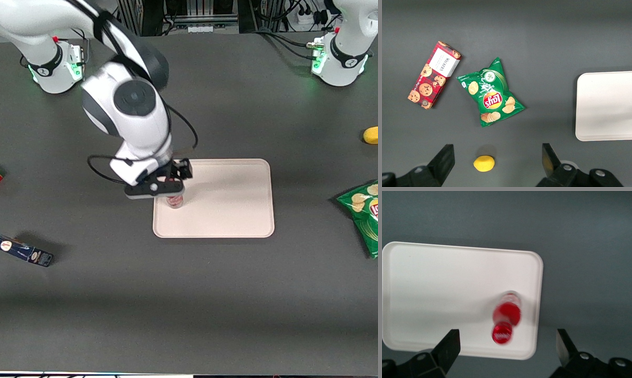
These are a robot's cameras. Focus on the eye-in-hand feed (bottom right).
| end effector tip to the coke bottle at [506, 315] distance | 10 cm |
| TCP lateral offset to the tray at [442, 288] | 17 cm to the left |
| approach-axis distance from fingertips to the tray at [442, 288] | 24 cm |
